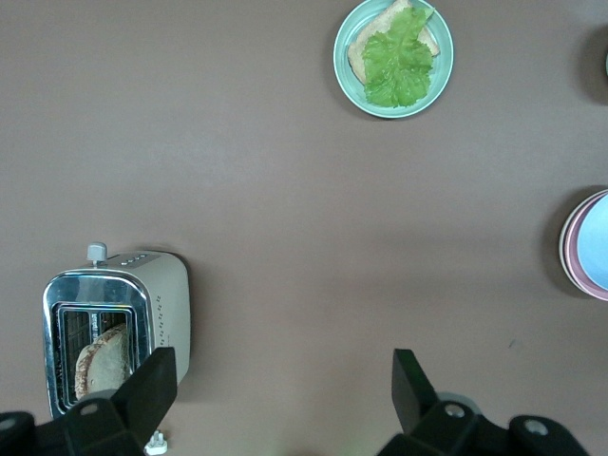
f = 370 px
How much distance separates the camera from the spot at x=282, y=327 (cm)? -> About 67.7 centimeters.
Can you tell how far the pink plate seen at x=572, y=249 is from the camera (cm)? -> About 62.3 centimeters.
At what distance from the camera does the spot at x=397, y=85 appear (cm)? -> About 61.2 centimeters.
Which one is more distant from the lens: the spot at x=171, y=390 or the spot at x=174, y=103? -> The spot at x=174, y=103.
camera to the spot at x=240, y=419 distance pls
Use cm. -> About 69.6 centimeters.
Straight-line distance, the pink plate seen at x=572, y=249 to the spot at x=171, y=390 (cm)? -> About 69.6 centimeters.
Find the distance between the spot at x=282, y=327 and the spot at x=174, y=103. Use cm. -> About 44.3 centimeters.
